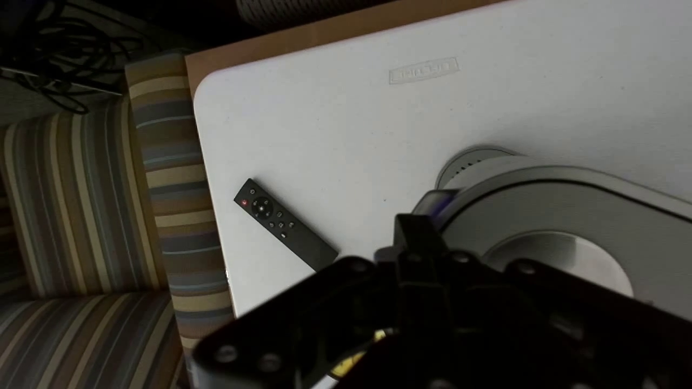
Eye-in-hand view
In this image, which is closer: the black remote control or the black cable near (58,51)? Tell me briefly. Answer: The black remote control.
